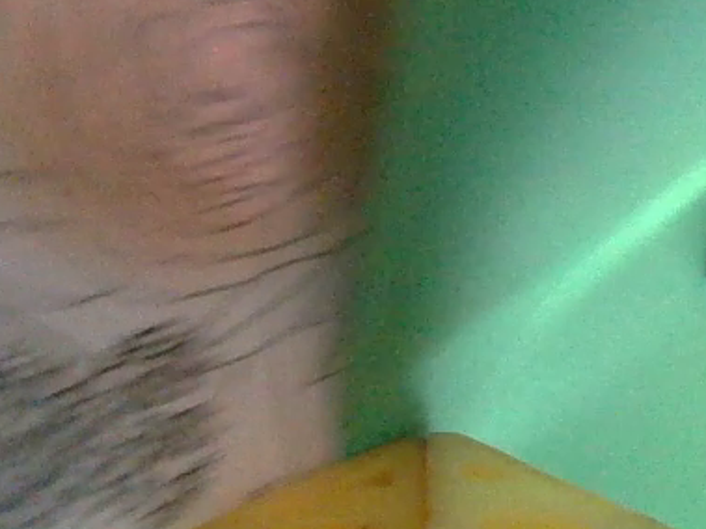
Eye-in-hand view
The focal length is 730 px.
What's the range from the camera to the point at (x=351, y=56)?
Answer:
65 mm
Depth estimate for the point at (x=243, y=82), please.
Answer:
60 mm
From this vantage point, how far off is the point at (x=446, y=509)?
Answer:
72 mm
